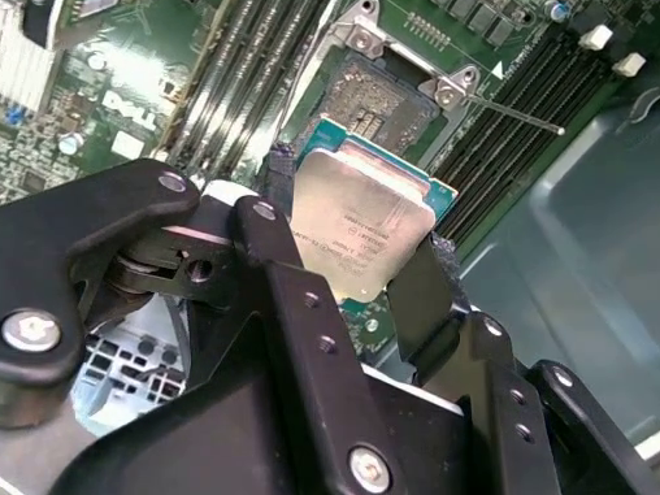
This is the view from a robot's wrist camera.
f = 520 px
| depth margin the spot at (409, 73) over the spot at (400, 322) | 0.090 metres |
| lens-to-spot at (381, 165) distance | 0.143 metres |
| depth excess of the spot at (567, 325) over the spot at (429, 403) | 0.117 metres |
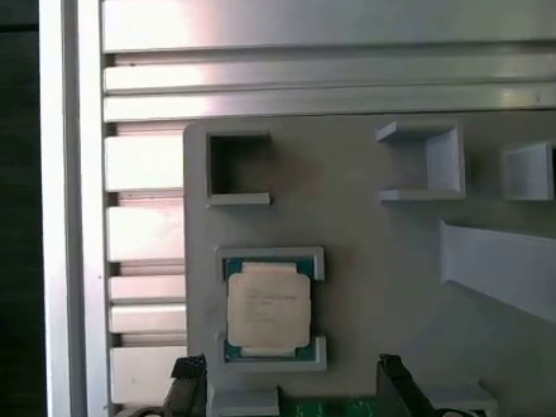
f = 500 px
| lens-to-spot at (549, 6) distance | 0.287 metres |
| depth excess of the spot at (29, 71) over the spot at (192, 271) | 0.838 metres |
